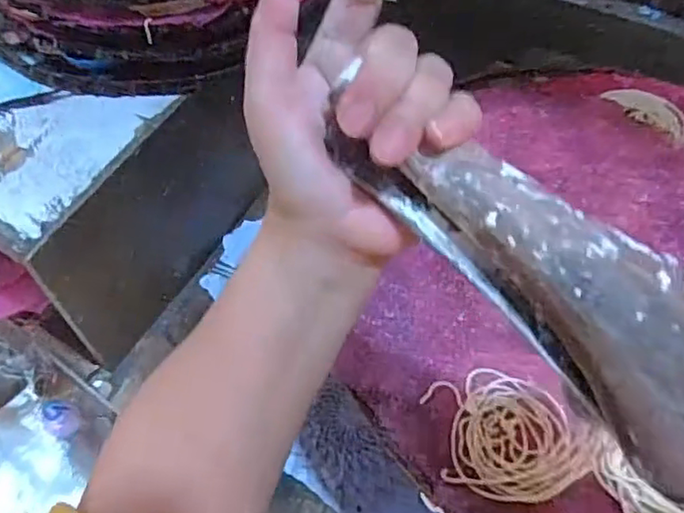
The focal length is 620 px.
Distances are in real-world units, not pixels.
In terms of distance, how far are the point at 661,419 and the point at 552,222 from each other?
0.215ft

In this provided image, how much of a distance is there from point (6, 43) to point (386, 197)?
0.448 metres

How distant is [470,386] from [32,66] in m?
0.428

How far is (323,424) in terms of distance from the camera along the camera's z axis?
0.603m

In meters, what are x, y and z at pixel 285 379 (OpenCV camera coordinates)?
(-0.026, 0.051, 0.278)

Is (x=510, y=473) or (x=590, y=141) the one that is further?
(x=590, y=141)

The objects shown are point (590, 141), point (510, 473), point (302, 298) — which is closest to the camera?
point (302, 298)

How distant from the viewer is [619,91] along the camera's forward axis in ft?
1.762

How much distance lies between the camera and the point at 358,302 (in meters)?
0.276

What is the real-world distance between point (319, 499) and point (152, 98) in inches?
14.66

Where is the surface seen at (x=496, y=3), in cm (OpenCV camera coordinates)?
(20.5, -34.3, 83.1)

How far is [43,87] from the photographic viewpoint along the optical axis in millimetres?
486

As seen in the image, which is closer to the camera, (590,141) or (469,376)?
(469,376)

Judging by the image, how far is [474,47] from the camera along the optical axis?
871 mm

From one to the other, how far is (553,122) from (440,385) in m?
0.241

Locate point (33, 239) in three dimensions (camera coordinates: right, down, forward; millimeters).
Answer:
(-219, -12, 416)

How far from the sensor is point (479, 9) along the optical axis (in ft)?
2.770

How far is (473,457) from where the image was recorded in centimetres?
38.7

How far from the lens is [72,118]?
1.562ft

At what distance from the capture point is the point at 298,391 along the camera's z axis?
287 millimetres

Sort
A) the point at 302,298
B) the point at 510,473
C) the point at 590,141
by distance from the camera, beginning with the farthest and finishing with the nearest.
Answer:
1. the point at 590,141
2. the point at 510,473
3. the point at 302,298

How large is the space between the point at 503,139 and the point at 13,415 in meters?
1.274
